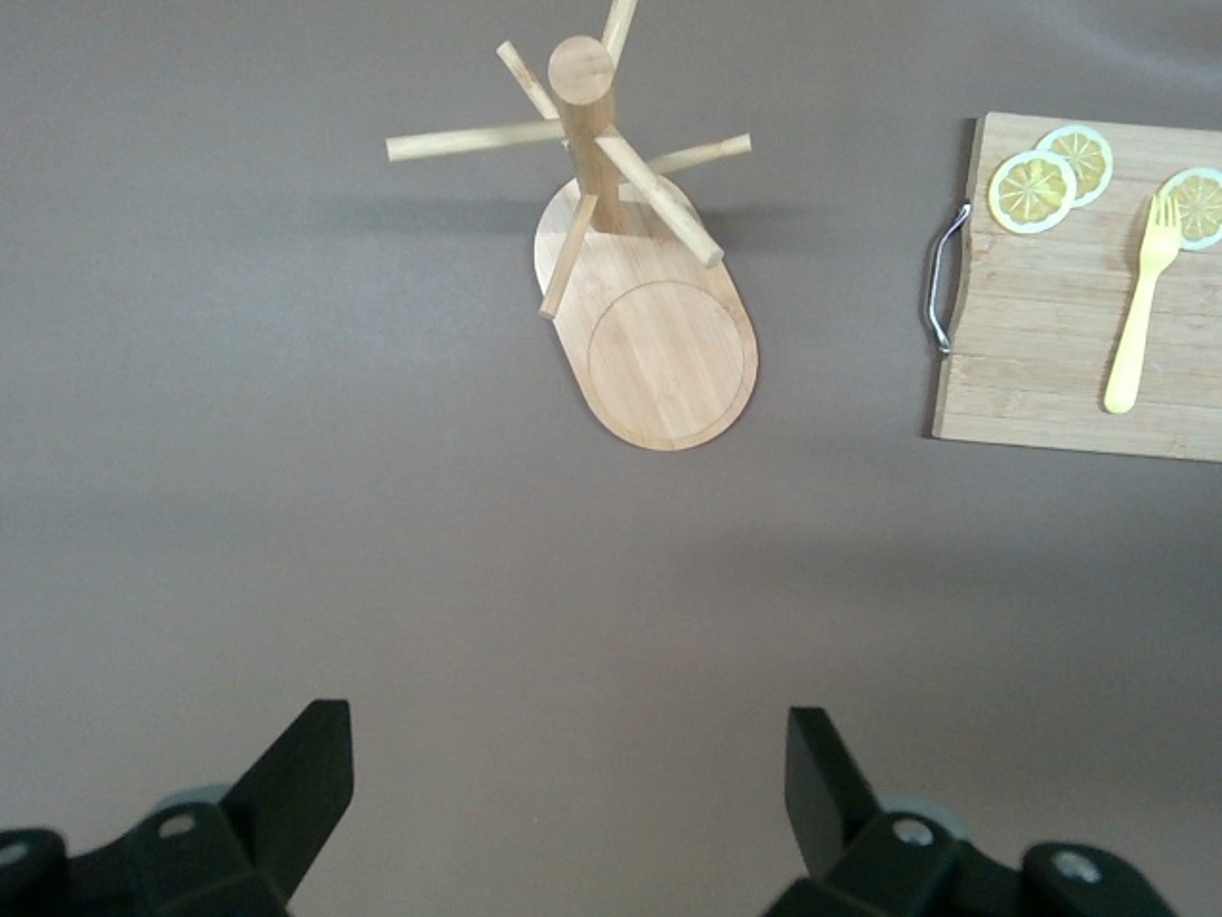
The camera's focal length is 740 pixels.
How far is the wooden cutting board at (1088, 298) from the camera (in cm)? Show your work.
Physical span ≈ 23.7 cm
Endpoints: (1076, 448), (1104, 122)
Span in pixels = √((1104 − 1076)² + (448 − 122)²) = 327 px
Distance from the camera = focal length × physical span ÷ span in pixels = 740 × 23.7 ÷ 327 = 53.6 cm
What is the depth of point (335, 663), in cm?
60.8
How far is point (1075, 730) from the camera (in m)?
0.612
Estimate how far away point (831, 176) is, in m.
0.552
